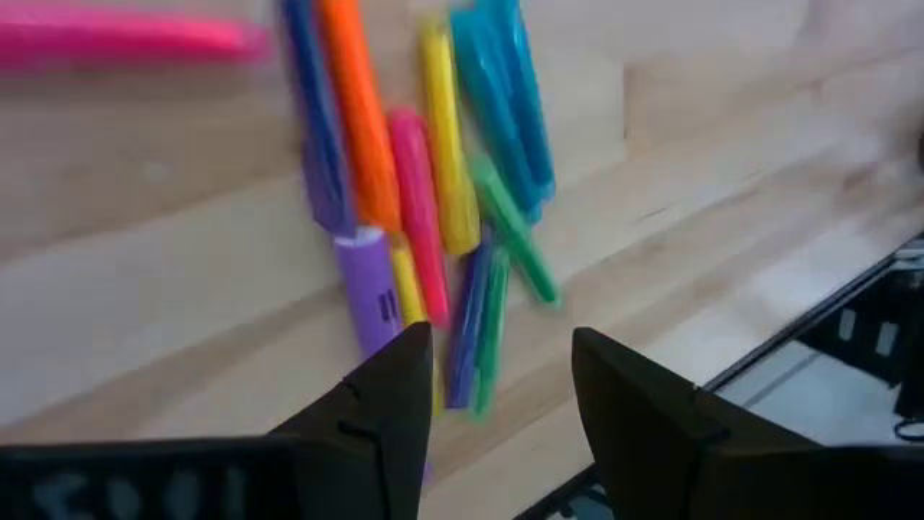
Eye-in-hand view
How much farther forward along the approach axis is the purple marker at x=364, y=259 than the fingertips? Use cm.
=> Approximately 5.5 centimeters.
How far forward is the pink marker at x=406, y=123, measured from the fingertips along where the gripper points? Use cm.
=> About 7.0 centimeters along the axis.
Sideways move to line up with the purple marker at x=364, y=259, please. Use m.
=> Estimate: 0.045 meters left.
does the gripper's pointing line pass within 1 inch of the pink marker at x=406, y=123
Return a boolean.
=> False
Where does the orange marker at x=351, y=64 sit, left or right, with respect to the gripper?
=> Left, that's it.
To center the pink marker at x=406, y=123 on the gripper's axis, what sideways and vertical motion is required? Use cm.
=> Shift 3.1 centimeters left and 4.6 centimeters up.
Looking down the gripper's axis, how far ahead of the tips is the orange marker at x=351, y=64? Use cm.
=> 5.9 centimeters.
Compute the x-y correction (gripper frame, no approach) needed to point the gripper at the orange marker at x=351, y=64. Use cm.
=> You'd move 4.6 centimeters left and 6.4 centimeters up.
